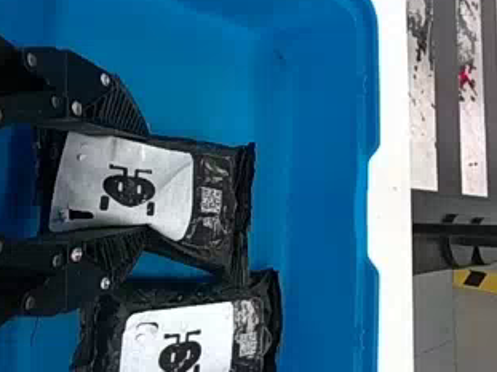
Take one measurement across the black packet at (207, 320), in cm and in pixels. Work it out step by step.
Real span ≈ 12.7 cm
Endpoints: (80, 320), (282, 320)
Span in the image = 282 - 80 = 202 px
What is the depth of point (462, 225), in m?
1.37
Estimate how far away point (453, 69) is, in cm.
224.4
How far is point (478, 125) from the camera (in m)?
2.43
